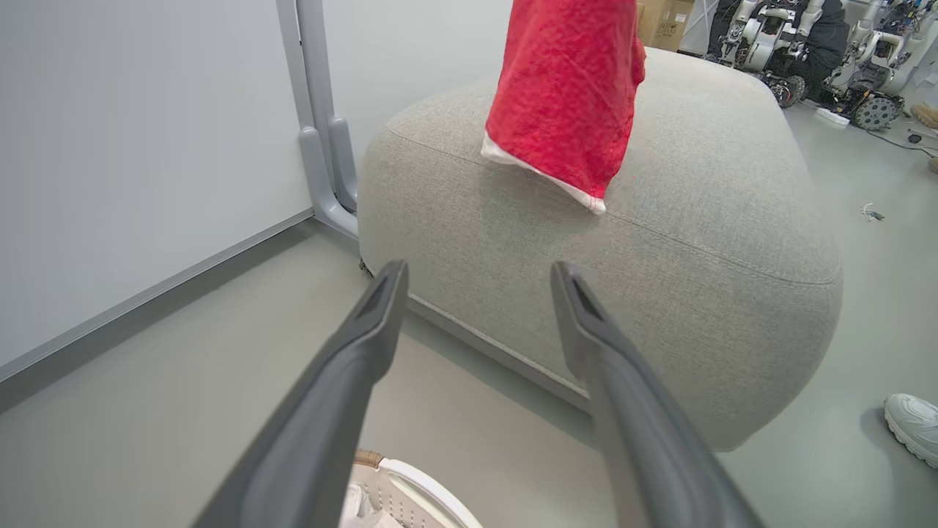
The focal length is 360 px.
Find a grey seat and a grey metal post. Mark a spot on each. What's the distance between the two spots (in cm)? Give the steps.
Grey seat: at (696, 221), depth ≈ 31.7 cm
Grey metal post: at (315, 125), depth ≈ 64.7 cm
Gap in the image plane ≈ 52.7 cm
Depth gap = 64.7 - 31.7 = 33.0 cm
Straight-line distance = √(gap in the image plane² + depth gap²) = √(52.7² + 33.0²) = 62.2 cm
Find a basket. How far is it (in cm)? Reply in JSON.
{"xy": [410, 495], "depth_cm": 30.2}
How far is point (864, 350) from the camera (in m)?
0.669
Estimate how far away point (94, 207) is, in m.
0.414
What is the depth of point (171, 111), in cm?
44.6
